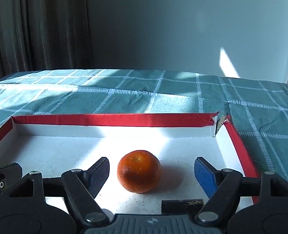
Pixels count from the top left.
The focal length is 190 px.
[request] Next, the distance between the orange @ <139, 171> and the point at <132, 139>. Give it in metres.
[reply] roughly 0.086 m
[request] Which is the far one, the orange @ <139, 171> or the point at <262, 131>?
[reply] The more distant is the point at <262, 131>.
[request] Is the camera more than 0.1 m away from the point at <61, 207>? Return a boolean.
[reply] true
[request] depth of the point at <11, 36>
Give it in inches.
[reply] I'd say 27.4 in.
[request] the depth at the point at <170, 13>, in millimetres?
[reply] Its depth is about 915 mm.
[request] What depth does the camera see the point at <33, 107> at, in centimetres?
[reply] Depth: 35.9 cm.
